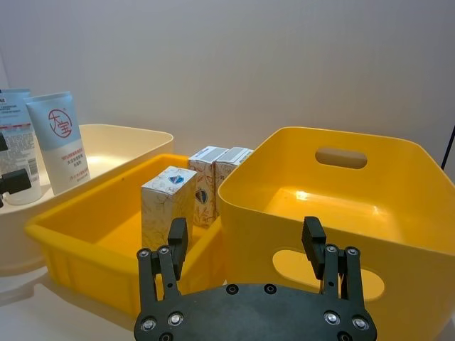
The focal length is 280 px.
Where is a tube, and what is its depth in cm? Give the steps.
Location: (52, 113)
Opposite edges: (39, 146), (79, 134)
Span in the image = √((79 - 39)² + (146 - 134)²) = 42 px
True span ≈ 5.6 cm
Depth = focal length · true span / span in the image = 280 · 5.6 / 42 = 37.3 cm
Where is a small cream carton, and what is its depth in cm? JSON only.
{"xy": [168, 199], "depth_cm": 27.1}
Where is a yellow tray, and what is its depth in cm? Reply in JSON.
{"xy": [89, 236], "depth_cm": 33.8}
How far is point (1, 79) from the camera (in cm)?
70.5
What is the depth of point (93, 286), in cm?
25.9
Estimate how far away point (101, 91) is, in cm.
61.8
